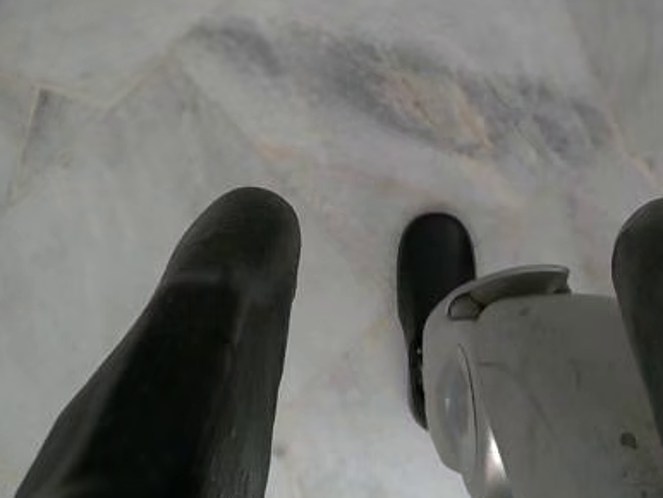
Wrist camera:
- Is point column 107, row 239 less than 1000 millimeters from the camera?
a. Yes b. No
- a. Yes
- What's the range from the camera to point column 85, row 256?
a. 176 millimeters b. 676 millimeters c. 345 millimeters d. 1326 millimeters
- b. 676 millimeters
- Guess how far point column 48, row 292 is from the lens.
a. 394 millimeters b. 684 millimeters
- b. 684 millimeters
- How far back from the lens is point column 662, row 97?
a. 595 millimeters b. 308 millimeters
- a. 595 millimeters
